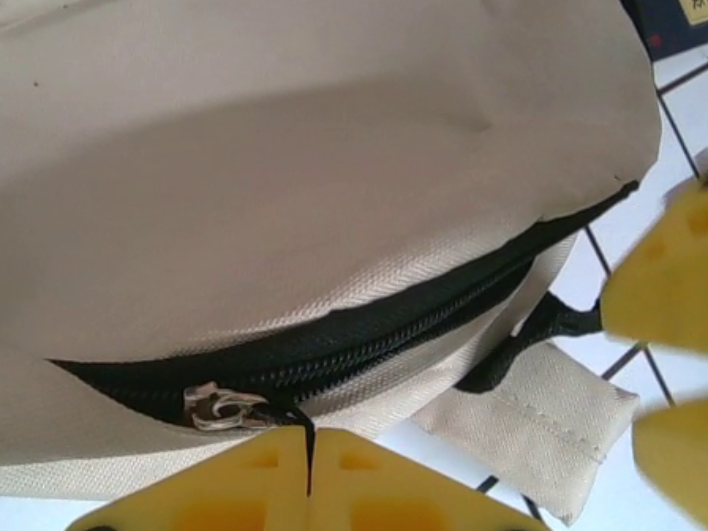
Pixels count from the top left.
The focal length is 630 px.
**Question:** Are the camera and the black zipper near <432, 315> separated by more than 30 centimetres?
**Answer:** Nope

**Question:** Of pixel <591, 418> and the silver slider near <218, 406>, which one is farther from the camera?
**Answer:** Pixel <591, 418>

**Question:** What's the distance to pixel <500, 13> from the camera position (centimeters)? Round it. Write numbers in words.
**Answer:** Twenty-six centimetres

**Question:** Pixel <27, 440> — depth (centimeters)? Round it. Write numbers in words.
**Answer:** Eleven centimetres

